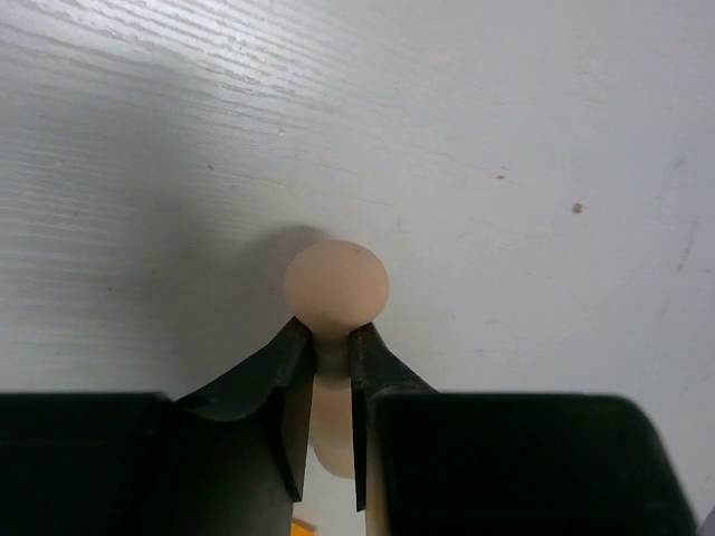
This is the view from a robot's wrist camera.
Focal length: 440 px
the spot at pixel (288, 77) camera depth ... 14.5 cm
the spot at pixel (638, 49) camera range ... 19.6 cm
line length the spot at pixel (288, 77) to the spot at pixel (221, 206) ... 4.9 cm
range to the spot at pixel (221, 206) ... 15.3 cm
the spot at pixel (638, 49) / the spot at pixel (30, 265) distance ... 25.8 cm
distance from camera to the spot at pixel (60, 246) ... 13.8 cm
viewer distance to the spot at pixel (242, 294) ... 16.8 cm
